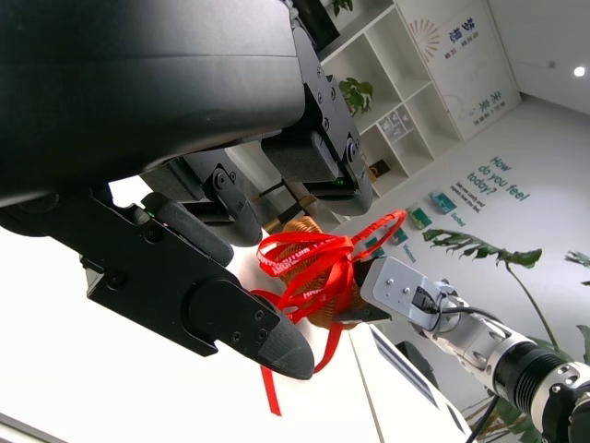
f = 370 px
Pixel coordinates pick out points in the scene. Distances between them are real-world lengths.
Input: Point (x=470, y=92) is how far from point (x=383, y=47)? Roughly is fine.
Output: About 103 centimeters.
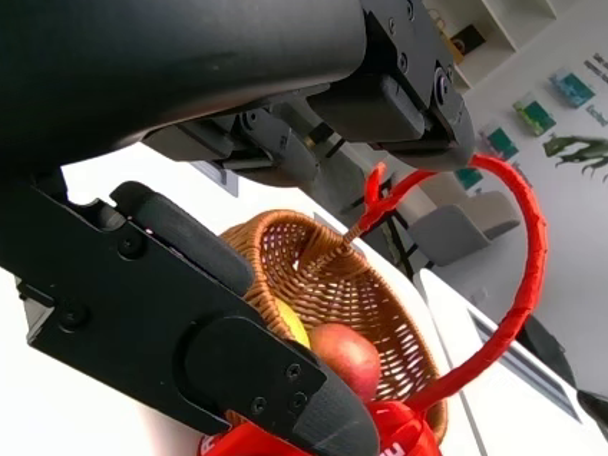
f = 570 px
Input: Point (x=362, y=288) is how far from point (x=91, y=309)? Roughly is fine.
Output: About 36 centimeters.
